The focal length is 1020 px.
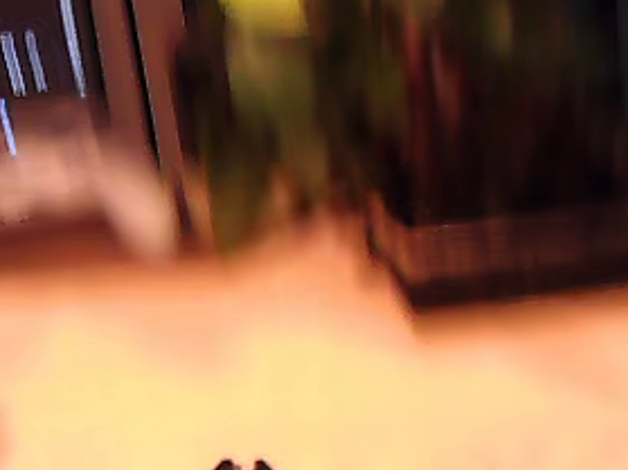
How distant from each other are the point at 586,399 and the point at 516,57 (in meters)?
0.145

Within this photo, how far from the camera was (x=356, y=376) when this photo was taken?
432 millimetres

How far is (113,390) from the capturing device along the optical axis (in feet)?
1.436

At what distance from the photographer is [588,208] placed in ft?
1.657

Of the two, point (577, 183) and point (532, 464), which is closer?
point (532, 464)

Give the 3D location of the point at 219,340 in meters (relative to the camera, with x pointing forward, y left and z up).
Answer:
(0.468, 0.043, -0.049)

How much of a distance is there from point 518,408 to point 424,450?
4.5cm

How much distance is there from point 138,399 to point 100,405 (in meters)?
0.016

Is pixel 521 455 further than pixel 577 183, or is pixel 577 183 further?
pixel 577 183

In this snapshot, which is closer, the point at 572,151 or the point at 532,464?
the point at 532,464

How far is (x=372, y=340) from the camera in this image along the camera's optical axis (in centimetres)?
45.7

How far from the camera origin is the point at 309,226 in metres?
0.573

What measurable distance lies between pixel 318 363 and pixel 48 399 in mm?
119

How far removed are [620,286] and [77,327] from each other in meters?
0.254

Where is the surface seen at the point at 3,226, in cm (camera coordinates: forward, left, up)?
(59.4, 18.4, 0.6)

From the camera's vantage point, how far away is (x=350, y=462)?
379 millimetres

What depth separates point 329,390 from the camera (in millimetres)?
424

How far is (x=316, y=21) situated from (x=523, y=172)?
143mm

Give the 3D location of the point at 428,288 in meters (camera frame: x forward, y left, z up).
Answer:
(0.473, -0.052, -0.025)

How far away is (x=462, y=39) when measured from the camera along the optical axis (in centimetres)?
44.9

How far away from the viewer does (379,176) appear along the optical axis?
52.6cm
